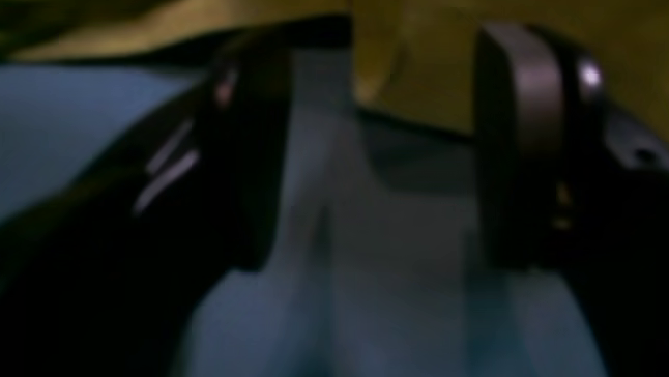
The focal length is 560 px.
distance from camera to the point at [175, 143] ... 0.08 m.
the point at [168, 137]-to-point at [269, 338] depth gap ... 0.06 m.
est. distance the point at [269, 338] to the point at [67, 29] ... 0.09 m.
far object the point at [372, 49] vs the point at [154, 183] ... The point at [372, 49].
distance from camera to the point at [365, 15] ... 0.15 m.
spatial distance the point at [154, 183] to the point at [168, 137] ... 0.01 m.
